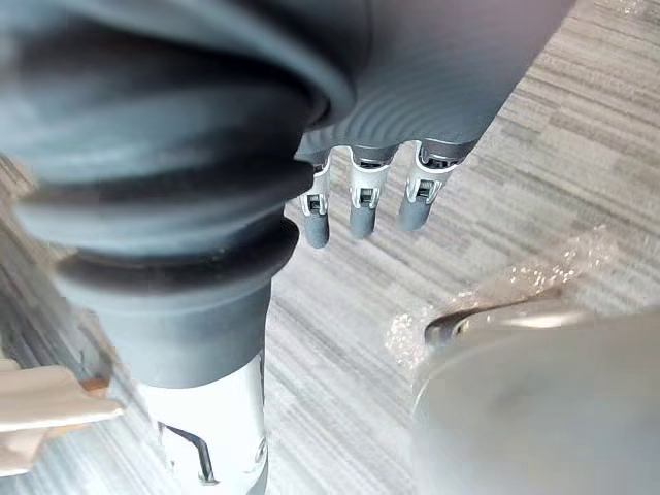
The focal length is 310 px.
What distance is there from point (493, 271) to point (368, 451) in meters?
0.371

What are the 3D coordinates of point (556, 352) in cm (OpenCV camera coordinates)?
(9.4, 3.7, 12.4)

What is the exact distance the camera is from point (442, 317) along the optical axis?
507 mm

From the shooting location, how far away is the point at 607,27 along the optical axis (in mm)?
441

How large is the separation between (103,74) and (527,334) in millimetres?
165

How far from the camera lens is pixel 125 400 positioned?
0.795m

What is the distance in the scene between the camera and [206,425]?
0.067 metres

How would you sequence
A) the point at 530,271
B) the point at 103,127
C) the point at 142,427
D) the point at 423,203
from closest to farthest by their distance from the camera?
the point at 103,127 → the point at 423,203 → the point at 530,271 → the point at 142,427

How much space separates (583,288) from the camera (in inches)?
17.24

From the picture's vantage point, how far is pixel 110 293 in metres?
0.052

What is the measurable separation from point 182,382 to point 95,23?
58 mm

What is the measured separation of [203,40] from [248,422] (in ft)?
0.237

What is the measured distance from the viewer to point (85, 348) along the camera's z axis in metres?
0.872

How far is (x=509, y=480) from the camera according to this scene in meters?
0.099

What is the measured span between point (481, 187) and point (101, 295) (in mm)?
544

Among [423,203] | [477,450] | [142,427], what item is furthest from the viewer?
[142,427]

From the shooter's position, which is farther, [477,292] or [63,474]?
[63,474]

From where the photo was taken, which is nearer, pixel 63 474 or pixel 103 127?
pixel 103 127

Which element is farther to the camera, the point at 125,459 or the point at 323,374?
the point at 125,459

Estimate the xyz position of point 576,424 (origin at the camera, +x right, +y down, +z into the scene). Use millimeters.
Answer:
(110, 71, 132)

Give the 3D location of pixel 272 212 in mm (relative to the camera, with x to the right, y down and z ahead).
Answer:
(-10, -9, 60)

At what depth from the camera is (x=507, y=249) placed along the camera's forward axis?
47.6 cm

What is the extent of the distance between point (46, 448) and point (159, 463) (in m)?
0.496
